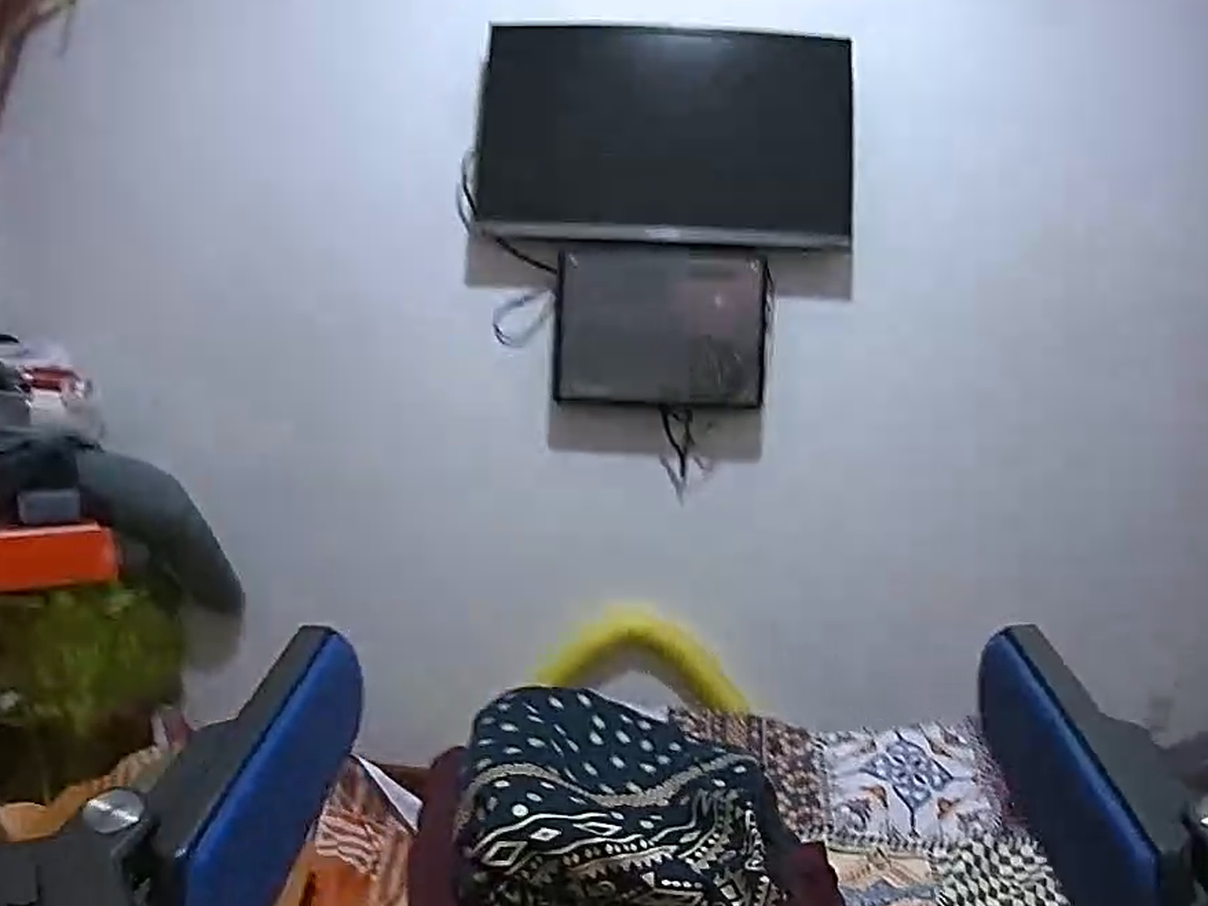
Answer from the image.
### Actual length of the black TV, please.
0.71 m

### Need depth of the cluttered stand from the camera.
1.09 m

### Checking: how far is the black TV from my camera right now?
1.52 m

